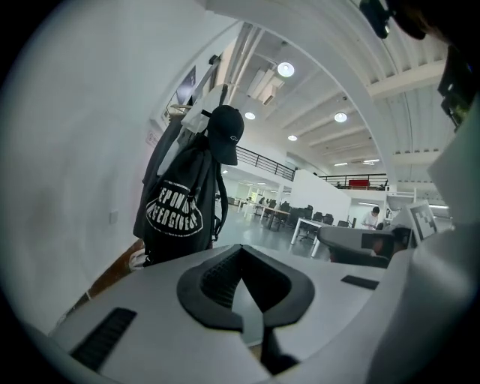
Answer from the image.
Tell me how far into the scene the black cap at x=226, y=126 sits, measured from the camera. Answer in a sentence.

From the viewpoint of this photo, the black cap at x=226, y=126 is 0.394 m away.

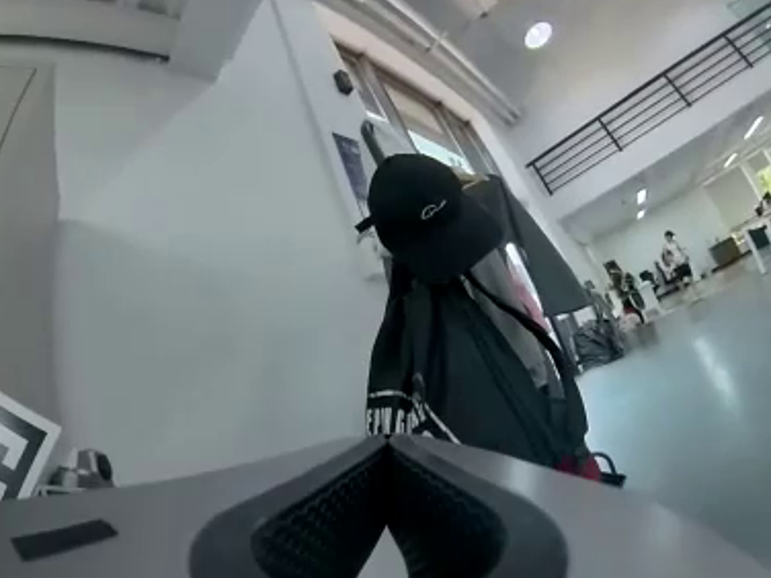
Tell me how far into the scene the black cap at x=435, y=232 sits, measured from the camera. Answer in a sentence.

From the viewpoint of this photo, the black cap at x=435, y=232 is 0.486 m away.

